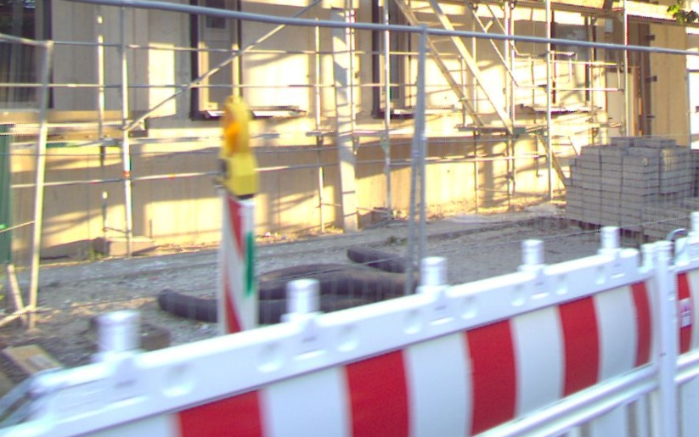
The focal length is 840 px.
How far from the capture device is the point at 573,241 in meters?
9.54

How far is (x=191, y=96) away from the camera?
11.1 meters

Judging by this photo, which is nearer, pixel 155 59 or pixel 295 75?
pixel 155 59

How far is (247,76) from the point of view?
1158 centimetres

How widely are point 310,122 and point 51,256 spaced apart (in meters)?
3.98

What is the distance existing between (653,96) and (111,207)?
12.9 meters

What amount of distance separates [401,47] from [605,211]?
453 centimetres

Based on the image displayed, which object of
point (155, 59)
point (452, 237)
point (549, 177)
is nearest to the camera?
point (452, 237)

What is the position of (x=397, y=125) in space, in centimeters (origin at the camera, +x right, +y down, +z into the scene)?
(74, -139, 1296)

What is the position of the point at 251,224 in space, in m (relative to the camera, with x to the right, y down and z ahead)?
(-1.33, 0.06, 11.70)

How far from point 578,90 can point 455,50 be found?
4889 mm

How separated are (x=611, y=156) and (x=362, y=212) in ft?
13.8

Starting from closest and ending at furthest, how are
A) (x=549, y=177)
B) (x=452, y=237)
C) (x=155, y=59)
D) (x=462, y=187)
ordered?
(x=452, y=237), (x=155, y=59), (x=462, y=187), (x=549, y=177)

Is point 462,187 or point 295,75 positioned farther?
point 462,187

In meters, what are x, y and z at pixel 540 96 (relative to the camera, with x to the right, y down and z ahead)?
(3.47, -2.12, 15.02)

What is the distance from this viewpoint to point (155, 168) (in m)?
10.9

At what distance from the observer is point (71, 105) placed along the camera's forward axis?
12202 millimetres

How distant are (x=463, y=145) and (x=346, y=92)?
3601 millimetres

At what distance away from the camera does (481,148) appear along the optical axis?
1425 centimetres

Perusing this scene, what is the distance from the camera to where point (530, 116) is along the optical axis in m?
14.9

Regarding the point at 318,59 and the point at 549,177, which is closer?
the point at 318,59

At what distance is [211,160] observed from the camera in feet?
37.2

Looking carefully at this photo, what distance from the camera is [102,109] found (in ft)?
33.9
